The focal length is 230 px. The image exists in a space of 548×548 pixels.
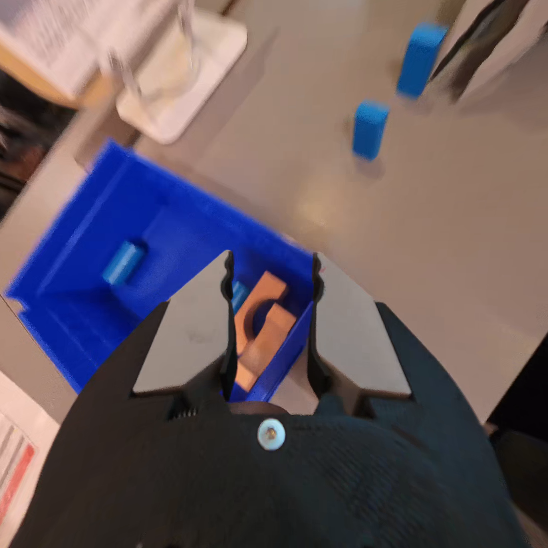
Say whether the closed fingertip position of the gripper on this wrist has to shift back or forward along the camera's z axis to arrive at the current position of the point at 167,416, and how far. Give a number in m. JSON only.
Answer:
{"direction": "back", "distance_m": 0.096}

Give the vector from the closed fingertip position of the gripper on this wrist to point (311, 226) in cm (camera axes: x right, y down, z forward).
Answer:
(4.7, -4.4, 13.2)

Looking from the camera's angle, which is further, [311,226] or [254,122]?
[254,122]

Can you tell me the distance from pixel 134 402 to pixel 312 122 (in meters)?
0.359

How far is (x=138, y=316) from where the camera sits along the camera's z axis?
0.323 metres

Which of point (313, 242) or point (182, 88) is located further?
point (182, 88)

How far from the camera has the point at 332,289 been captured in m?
0.100

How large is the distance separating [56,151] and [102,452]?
61.1 centimetres

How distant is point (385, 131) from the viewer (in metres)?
0.283

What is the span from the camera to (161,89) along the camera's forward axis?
0.387 m

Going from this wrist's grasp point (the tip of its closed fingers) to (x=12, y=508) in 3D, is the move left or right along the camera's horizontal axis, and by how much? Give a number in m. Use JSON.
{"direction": "left", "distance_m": 0.365}

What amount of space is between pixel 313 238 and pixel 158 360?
0.238 meters

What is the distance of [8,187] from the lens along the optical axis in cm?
128.5

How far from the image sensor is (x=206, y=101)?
1.208 feet

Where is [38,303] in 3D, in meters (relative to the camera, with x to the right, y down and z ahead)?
(-0.271, 0.034, 0.265)

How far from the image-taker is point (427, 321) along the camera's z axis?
235mm

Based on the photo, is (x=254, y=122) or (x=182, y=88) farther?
(x=182, y=88)

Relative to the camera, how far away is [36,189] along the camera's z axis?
43.8 centimetres

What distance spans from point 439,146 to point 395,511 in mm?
336

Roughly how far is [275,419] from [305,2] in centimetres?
54.2

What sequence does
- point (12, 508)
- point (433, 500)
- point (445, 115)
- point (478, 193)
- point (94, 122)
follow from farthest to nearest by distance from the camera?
point (94, 122) → point (12, 508) → point (445, 115) → point (478, 193) → point (433, 500)

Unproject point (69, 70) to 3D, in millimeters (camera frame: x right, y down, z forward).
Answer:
(-208, -206, 233)

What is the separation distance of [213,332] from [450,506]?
0.223ft

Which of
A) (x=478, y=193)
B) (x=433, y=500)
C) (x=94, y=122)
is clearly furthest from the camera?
(x=94, y=122)

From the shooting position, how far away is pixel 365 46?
0.312 m

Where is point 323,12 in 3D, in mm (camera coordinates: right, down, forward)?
(73, -388, 341)

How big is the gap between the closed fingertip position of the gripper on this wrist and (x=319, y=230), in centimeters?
14.6
